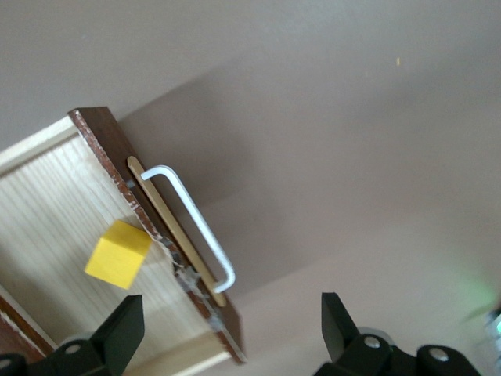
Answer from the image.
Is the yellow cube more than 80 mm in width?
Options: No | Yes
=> No
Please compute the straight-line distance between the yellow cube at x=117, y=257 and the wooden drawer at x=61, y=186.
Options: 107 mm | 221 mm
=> 107 mm
